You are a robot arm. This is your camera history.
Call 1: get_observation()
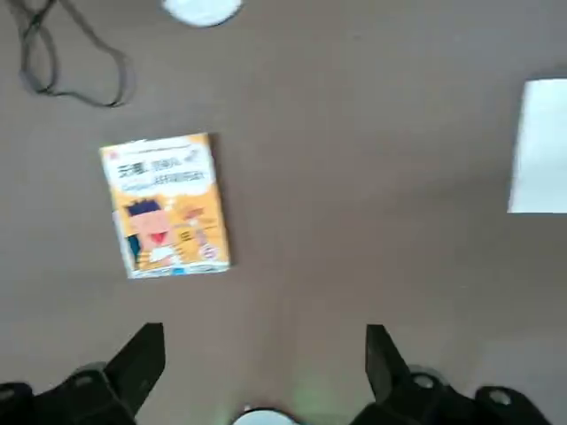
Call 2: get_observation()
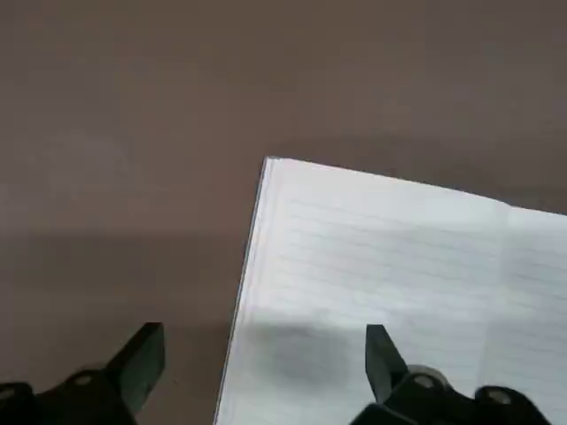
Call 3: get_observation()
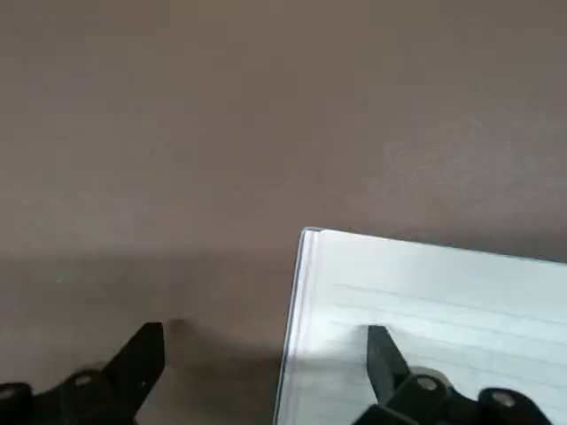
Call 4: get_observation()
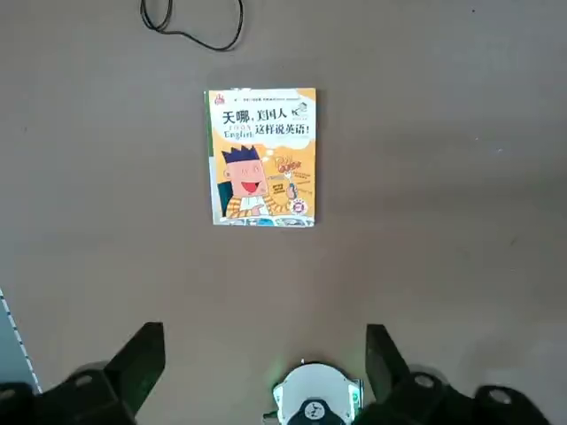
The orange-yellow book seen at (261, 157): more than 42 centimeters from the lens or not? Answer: Yes.
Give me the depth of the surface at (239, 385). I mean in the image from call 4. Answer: Its depth is about 78.6 centimeters.
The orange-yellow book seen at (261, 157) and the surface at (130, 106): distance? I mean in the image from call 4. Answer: approx 25.2 centimeters
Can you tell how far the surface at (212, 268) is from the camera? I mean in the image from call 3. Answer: About 15.3 centimeters.
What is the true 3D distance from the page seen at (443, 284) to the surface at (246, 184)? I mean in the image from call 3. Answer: Approximately 9.4 centimeters.
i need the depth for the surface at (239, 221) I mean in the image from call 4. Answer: 63.3 centimeters, roughly.
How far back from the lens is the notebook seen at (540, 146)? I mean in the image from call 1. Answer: Approximately 55.1 centimeters.
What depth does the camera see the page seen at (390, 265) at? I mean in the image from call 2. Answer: 19.7 centimeters, roughly.
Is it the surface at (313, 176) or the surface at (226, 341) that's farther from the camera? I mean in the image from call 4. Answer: That would be the surface at (226, 341).
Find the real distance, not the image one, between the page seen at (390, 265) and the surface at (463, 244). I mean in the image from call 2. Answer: Straight line: 4.3 centimeters.
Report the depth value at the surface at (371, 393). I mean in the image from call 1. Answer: That's 68.8 centimeters.
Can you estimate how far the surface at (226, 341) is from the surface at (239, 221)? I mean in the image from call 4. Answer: About 29.2 centimeters apart.
